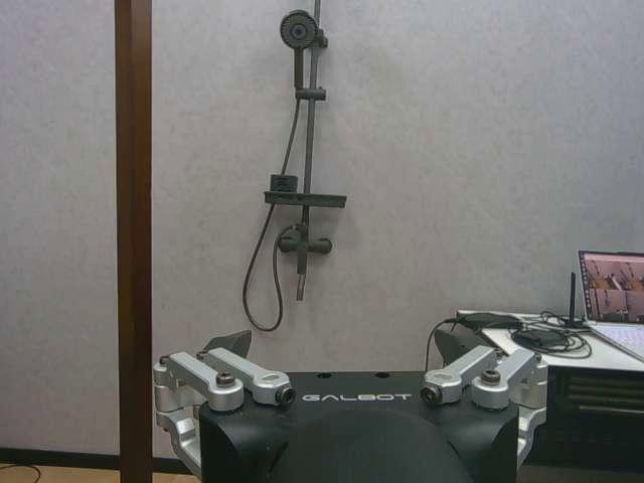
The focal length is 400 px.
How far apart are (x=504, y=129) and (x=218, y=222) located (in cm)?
110.1

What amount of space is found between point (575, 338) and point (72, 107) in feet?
6.170

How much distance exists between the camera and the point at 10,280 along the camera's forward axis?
5.043 ft

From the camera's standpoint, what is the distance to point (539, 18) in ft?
4.548

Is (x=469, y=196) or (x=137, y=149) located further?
(x=469, y=196)

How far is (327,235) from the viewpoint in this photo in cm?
148.2

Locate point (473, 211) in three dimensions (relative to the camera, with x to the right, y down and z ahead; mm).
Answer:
(551, -131, 1458)

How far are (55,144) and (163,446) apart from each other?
123.9 cm

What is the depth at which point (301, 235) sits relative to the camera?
1411 millimetres

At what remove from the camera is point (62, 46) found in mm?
1445

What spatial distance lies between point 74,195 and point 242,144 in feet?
2.203

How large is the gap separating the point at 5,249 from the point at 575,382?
1.986 metres

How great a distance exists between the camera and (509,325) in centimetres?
121.9

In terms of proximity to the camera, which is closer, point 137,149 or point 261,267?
point 137,149

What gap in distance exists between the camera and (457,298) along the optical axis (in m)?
1.491

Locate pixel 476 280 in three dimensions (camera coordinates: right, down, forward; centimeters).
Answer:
(57.1, 12.3, 148.2)

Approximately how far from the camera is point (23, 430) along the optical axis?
5.234ft

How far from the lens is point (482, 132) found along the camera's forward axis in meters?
1.430

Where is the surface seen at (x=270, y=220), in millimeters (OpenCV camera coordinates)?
(-199, -99, 1475)

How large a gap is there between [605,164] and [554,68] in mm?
391
